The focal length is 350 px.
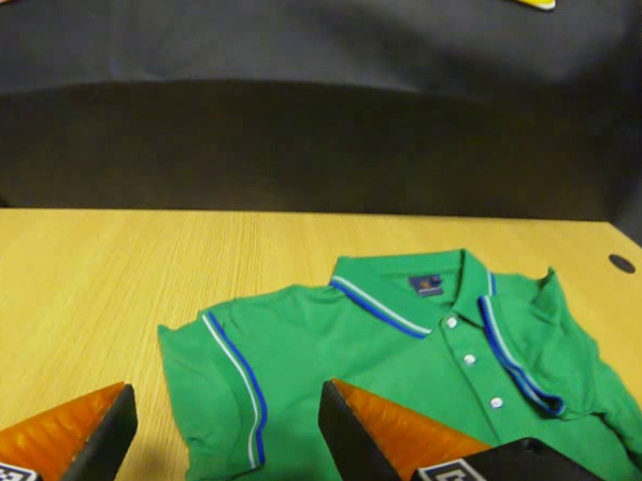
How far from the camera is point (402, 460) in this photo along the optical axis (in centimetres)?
8.4

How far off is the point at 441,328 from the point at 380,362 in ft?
0.215

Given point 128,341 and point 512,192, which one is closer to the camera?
point 128,341

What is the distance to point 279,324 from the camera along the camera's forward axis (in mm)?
245

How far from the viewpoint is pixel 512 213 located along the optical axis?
1.455ft

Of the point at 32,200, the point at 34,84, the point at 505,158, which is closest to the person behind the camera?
the point at 34,84

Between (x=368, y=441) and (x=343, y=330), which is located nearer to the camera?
(x=368, y=441)

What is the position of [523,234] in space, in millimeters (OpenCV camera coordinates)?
(282, -4, 418)

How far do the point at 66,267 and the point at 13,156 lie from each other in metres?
0.183

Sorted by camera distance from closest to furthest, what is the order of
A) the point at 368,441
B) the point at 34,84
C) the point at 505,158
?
the point at 368,441
the point at 34,84
the point at 505,158

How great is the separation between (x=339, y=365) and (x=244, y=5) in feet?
1.128

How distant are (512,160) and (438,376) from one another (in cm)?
32.0

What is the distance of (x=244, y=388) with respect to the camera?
7.69 inches

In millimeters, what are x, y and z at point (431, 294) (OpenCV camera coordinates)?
(101, 55, 296)

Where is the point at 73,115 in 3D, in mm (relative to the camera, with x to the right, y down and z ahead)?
(-242, -144, 258)

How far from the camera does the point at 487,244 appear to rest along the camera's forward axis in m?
0.384

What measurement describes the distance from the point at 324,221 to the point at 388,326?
0.534ft

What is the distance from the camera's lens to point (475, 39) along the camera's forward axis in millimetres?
287

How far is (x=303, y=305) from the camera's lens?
0.263 meters

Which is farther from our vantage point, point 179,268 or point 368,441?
point 179,268

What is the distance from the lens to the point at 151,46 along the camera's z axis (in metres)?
0.240

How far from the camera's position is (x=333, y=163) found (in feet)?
1.147

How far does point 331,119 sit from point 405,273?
0.180 m
